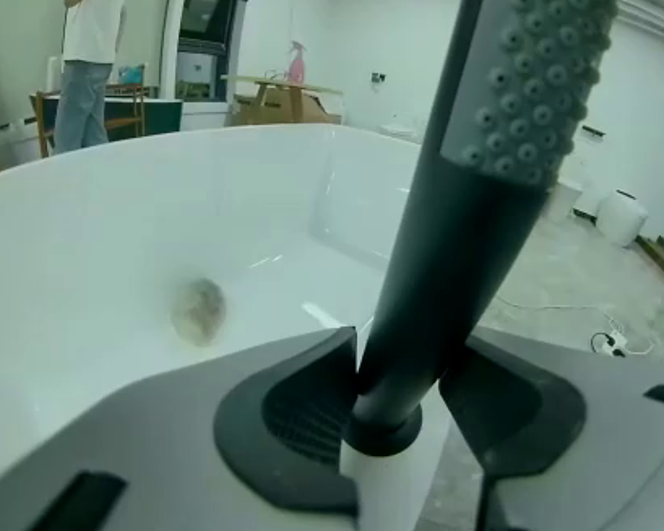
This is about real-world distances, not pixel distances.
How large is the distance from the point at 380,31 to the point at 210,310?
3588 millimetres

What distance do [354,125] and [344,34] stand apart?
134.9 centimetres

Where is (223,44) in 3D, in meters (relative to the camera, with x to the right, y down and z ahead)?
(-1.396, -2.377, 2.101)

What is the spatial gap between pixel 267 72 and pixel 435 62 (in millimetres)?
2078

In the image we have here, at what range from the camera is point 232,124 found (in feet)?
8.204

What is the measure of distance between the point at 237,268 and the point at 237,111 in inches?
94.60

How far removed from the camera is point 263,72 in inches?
95.76

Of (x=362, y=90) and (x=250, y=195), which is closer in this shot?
(x=250, y=195)

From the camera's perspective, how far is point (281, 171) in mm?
814

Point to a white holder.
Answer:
[385, 517]

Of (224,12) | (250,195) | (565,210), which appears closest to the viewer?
(250,195)

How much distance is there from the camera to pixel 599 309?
829mm

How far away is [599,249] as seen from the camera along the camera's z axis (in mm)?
1348

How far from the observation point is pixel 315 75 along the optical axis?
9.539ft

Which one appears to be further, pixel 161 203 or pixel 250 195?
pixel 250 195

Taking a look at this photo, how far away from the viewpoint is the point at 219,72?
7.531 feet

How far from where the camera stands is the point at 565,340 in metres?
0.717

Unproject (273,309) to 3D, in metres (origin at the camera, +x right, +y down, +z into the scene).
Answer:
(-0.166, 0.125, 0.722)
